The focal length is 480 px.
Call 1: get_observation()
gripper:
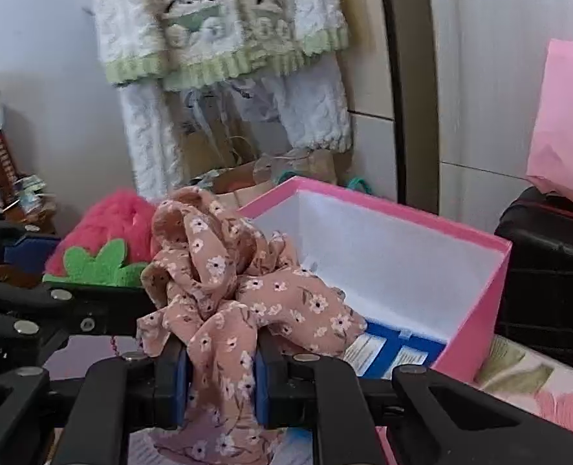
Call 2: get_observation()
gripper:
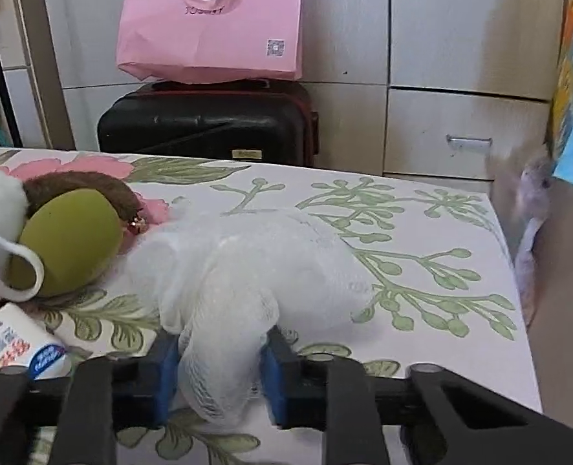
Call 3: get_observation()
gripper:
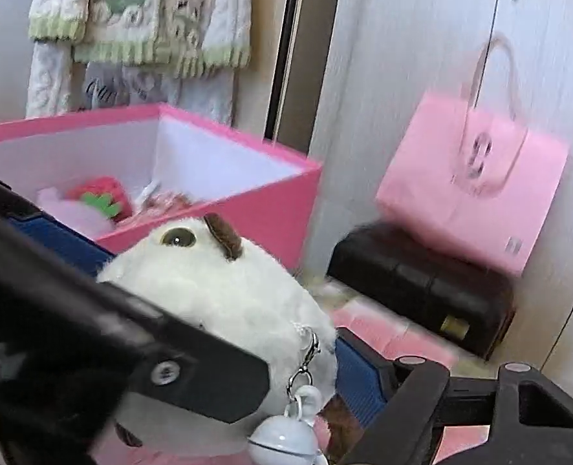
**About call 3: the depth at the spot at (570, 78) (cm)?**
80

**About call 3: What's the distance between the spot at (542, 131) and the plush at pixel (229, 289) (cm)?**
94

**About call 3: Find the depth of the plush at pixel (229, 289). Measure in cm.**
12

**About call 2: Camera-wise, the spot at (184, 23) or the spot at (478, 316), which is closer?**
spot at (478, 316)

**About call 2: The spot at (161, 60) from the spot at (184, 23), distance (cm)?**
7

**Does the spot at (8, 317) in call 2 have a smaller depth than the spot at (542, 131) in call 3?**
yes

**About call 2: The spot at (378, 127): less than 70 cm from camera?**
no

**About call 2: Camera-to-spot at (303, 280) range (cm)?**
14

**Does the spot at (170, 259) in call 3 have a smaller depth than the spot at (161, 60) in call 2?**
yes

